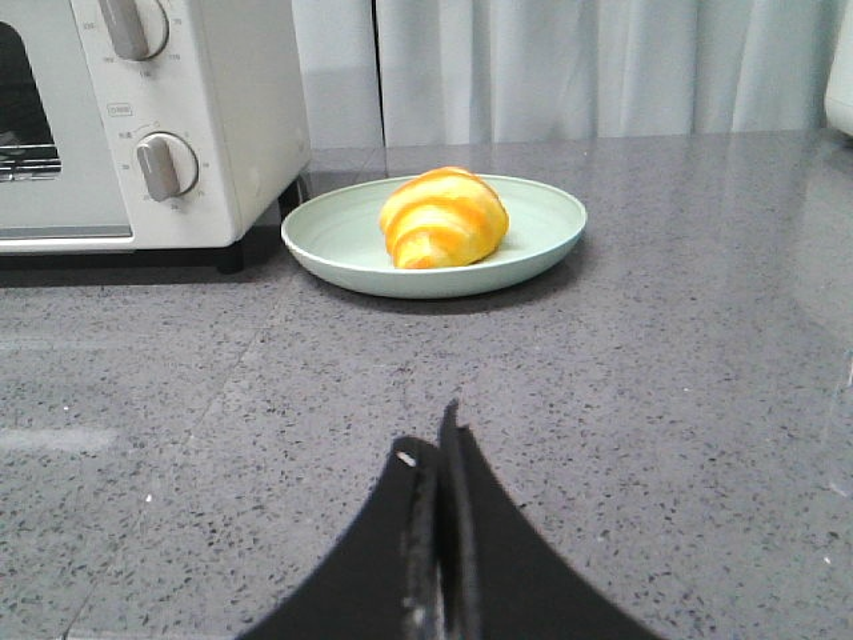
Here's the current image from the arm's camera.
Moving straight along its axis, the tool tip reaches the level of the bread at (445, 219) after 28.8 cm.
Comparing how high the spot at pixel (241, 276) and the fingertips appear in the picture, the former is higher.
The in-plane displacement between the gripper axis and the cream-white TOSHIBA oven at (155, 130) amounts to 15.4 cm to the left and 3.3 cm up.
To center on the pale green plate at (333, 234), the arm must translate left.
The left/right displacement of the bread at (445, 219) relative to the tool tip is 0.9 cm to the right.
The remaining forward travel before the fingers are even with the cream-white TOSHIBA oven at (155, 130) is 27.9 cm.
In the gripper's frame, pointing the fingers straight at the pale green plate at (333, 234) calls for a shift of 6.8 cm to the left and 4.4 cm down.
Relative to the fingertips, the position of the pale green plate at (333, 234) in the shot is higher.
